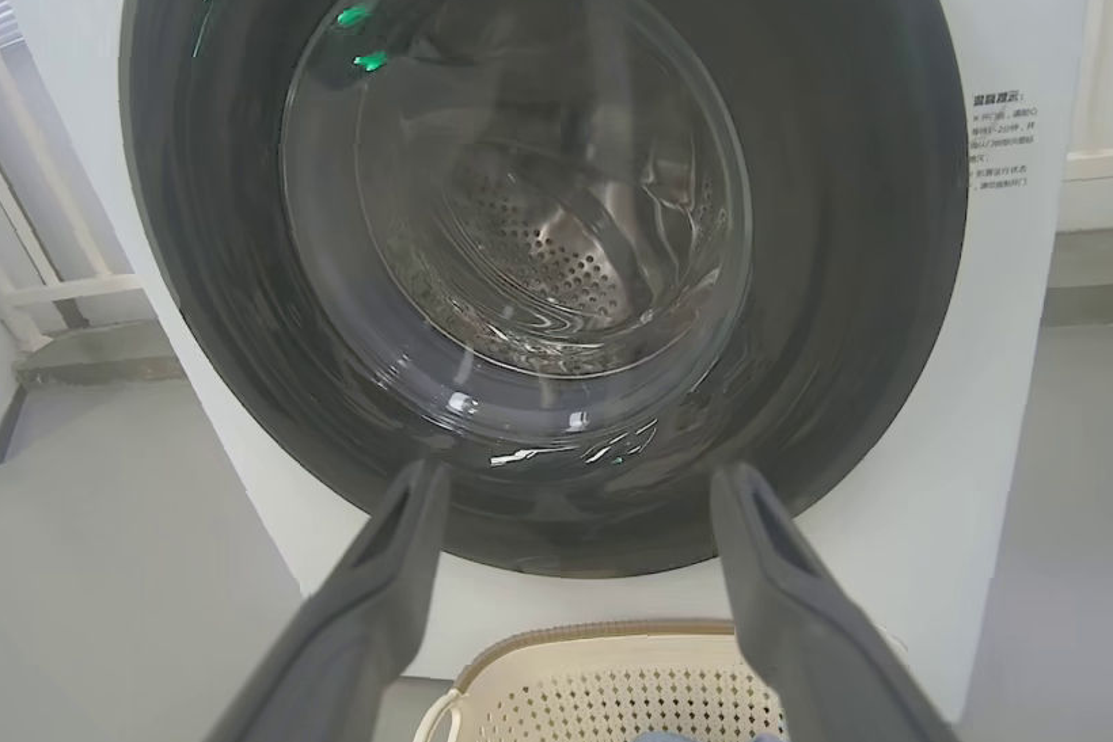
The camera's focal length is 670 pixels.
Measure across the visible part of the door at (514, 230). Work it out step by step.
True size ~ 45.9 cm
Opposite edges: (147, 230), (963, 230)
Apparent size = 963 - 147 = 816 px
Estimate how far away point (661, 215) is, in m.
0.40
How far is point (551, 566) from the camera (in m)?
0.47
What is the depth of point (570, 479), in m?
0.44
